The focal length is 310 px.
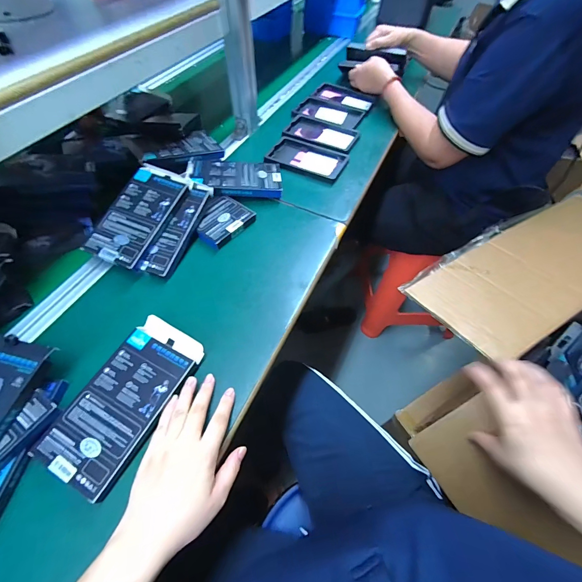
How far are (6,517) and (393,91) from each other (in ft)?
3.135

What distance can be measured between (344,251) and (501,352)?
1001 mm

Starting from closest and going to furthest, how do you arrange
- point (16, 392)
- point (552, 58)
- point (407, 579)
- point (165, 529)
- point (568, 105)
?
point (407, 579) → point (165, 529) → point (16, 392) → point (552, 58) → point (568, 105)

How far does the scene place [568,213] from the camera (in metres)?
0.619

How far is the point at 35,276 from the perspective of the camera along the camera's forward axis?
455 mm

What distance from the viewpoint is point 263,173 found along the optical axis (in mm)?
589

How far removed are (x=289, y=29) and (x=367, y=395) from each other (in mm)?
1361

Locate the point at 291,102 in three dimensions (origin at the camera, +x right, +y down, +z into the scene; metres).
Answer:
(0.001, -0.482, 0.788)

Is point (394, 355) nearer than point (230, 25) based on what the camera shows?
No

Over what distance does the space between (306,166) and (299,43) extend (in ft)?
2.523

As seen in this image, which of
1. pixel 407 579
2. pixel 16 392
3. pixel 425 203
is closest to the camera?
pixel 407 579

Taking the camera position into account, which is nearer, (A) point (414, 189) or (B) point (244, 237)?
(B) point (244, 237)

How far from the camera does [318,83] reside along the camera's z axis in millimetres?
841

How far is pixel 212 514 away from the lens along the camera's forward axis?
0.962 ft

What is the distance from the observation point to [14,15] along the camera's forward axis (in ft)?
1.463

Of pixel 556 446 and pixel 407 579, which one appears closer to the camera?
pixel 407 579

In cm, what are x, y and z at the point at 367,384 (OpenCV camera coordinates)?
(30.0, 36.9, 120.8)

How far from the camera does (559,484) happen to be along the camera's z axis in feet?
1.007

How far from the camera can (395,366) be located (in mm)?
1188

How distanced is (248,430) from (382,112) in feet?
3.223

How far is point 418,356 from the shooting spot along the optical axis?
45.20 inches

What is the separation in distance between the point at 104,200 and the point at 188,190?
17.0cm

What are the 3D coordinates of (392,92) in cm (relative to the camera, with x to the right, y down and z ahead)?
(23.3, -45.9, 71.7)
